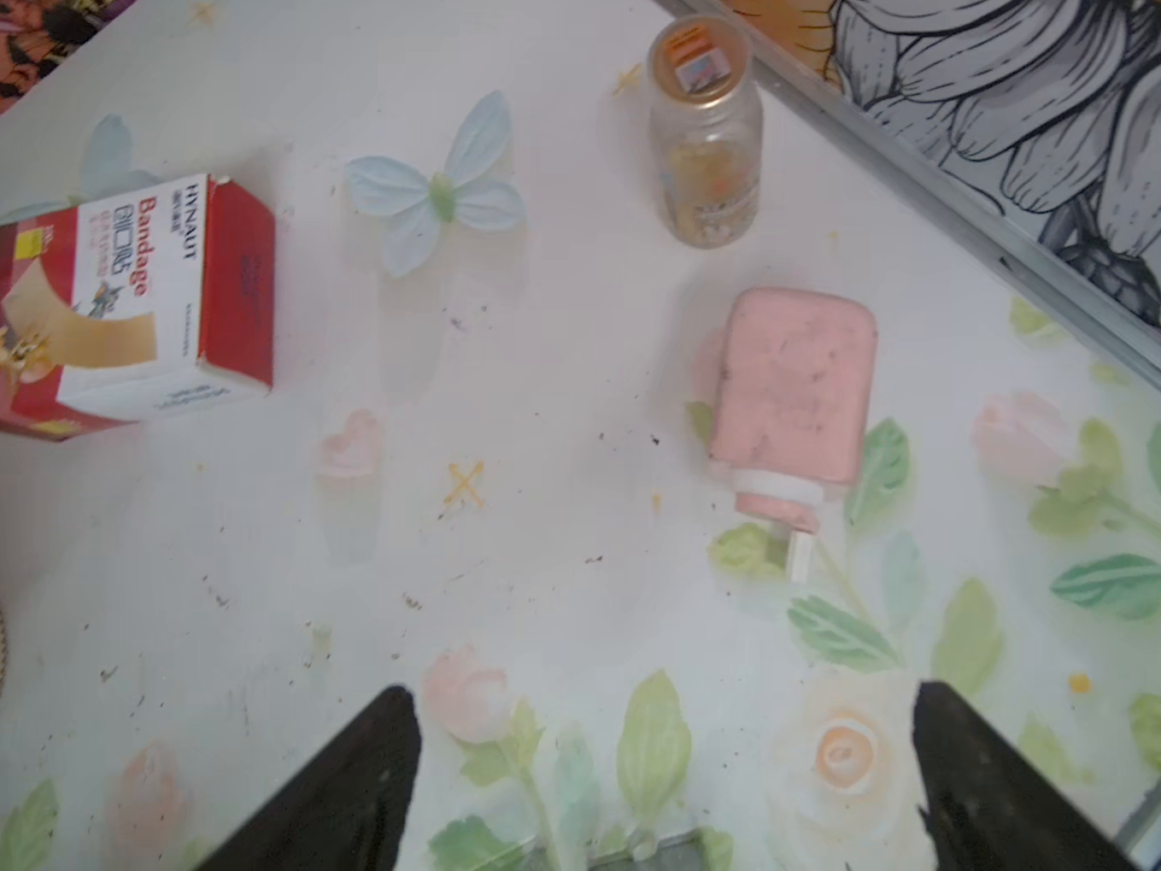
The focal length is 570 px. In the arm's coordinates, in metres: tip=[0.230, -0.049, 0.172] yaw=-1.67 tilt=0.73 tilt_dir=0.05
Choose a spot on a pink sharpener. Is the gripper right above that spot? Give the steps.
Pink sharpener: at (800, 338)
Going straight down, the gripper lands at: (715, 605)
Gap right in the image ~ 0.035 m
Gap up in the image ~ 0.091 m
Image right, in the arm's axes = (cos(yaw), sin(yaw)) = (cos(-1.67), sin(-1.67)) = (-0.099, -0.995)
Image up, in the arm's axes = (-sin(yaw), cos(yaw)) = (0.995, -0.099)
Move = gap right * image right + gap up * image up = 0.035 * (-0.099, -0.995) + 0.091 * (0.995, -0.099) = (0.087, -0.044) m
New position = tip + move = (0.230, -0.049) + (0.087, -0.044) = (0.317, -0.093) m
Distance to move = sqrt(0.087**2 + (-0.044)**2) = 0.097 m
Lined up (within 0.02 m)? 0.097 >= 0.02, so no
